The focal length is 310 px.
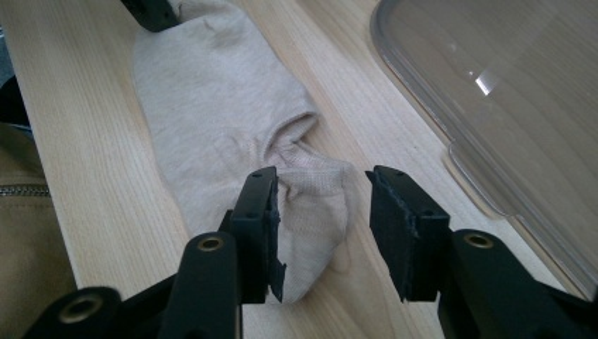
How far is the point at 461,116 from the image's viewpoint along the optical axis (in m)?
0.162

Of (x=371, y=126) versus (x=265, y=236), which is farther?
(x=371, y=126)

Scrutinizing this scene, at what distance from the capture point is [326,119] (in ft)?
0.550

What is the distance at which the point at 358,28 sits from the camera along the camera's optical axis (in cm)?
18.5

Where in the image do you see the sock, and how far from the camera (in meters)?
(224, 127), 0.168 meters

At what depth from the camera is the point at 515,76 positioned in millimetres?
167

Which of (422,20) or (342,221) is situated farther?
(422,20)

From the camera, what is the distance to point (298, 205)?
146 mm

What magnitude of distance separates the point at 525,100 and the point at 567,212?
2.37 inches

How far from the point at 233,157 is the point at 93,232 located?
82 mm

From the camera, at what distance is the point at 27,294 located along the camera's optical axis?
0.167 meters

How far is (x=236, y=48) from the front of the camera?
0.186 metres

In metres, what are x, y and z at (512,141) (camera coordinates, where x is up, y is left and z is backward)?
(0.014, -0.110, -0.156)

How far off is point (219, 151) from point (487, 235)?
0.127 meters

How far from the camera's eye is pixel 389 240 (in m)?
0.084

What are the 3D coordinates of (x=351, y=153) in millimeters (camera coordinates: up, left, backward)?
(8, -28, -161)

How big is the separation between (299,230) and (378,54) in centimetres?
11.3
